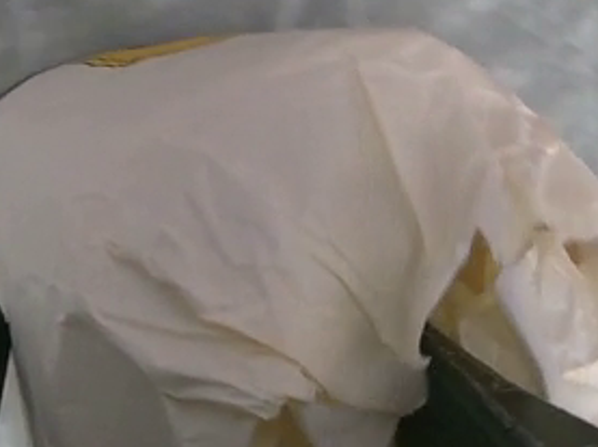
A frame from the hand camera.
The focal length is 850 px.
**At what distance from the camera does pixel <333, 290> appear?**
114 millimetres.

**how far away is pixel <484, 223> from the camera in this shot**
124 millimetres.

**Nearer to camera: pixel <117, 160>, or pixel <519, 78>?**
Pixel <117, 160>.

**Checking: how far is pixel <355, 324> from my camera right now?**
115 millimetres.

